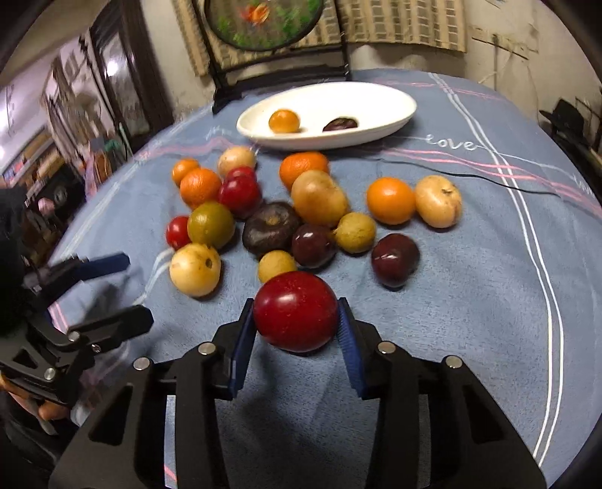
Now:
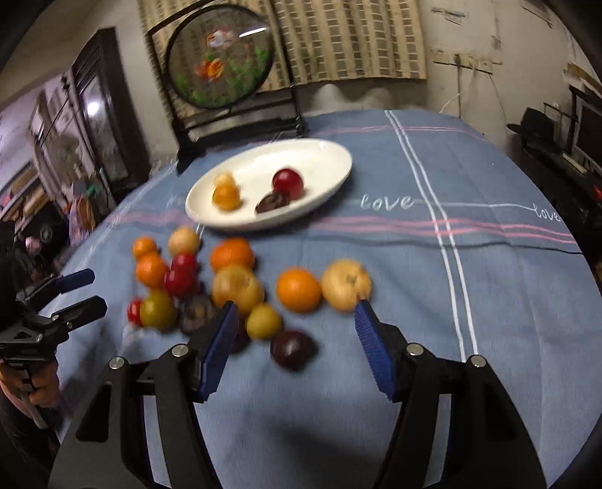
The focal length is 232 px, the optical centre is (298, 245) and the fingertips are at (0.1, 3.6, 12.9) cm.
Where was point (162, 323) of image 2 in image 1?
[218, 237]
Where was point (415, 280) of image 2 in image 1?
[493, 210]
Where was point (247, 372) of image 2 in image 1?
[338, 287]
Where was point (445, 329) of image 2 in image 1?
[525, 258]
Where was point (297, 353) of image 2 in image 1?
[406, 261]
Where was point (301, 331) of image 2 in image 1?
[407, 236]
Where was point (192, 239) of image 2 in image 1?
[249, 156]
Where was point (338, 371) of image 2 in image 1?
[445, 289]
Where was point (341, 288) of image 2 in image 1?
[439, 198]
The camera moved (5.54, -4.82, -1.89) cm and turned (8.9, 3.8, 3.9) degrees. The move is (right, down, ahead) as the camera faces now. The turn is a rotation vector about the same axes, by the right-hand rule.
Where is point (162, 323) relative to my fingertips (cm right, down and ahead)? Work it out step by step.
In image 1: (218, 237)
Lens distortion: too large to triangulate
Depth ≈ 17.9 cm
Right of the camera ≈ -12.6 cm
Down from the camera ≈ 7.2 cm
From the fingertips = (right, down, depth) − fingertips = (-12.6, 7.2, 17.9) − (0.1, 3.6, 12.9) = (-12.7, 3.6, 5.0) cm
Would closing now pinch that exact spot? no
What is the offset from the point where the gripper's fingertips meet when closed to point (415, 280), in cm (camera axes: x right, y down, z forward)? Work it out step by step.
In image 1: (493, 210)
Lens distortion: too large to triangulate
Depth ≈ 17.8 cm
Right of the camera ≈ 10.0 cm
Down from the camera ≈ 3.0 cm
From the fingertips = (right, down, depth) − fingertips = (10.0, 3.0, 17.8) − (0.1, 3.6, 12.9) = (9.9, -0.6, 4.9) cm
Would closing now pinch that exact spot? no
